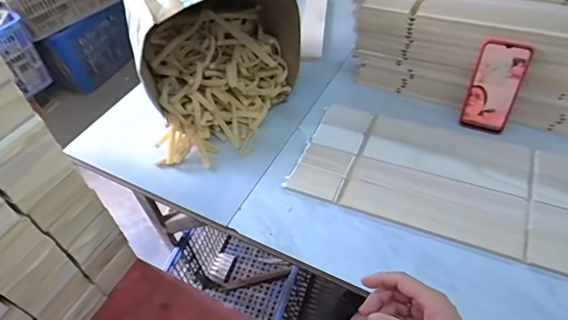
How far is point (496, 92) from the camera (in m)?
0.699
